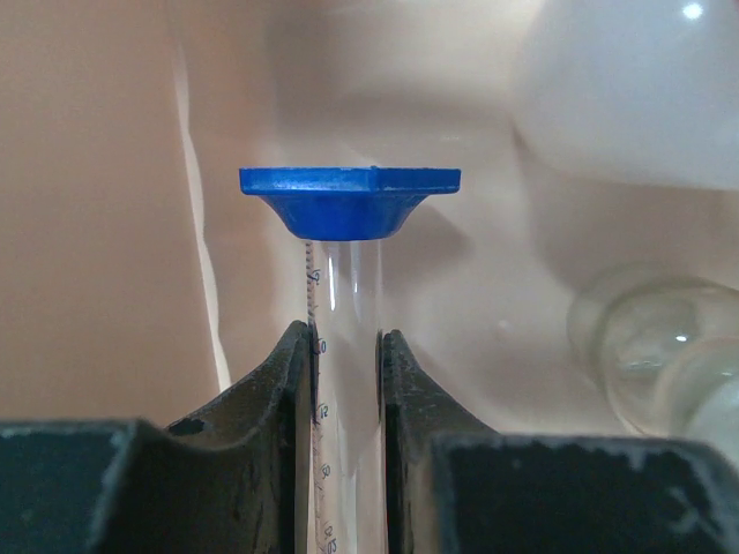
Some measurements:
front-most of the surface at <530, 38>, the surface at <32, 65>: the surface at <530, 38>
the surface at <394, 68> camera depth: 16.8 cm
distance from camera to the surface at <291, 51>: 17.1 cm
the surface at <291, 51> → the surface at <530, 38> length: 7.9 cm
